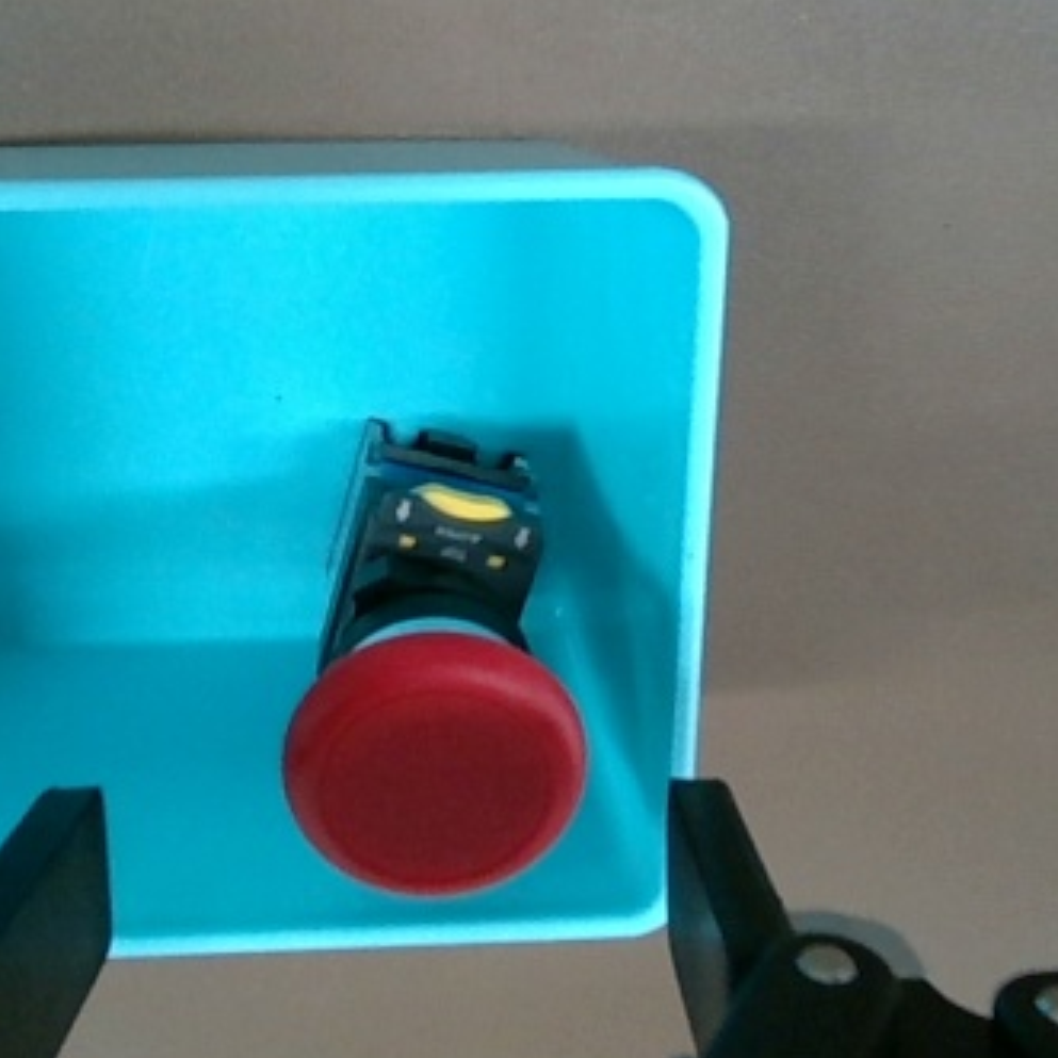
the red cap located at (433,743) how wide
[A] 22 mm
[B] 62 mm
[C] 37 mm
[C] 37 mm
what is distance of the yellow button located at (461,503) to the camera
[A] 378 mm
[B] 181 mm
[C] 262 mm
[D] 546 mm
[B] 181 mm
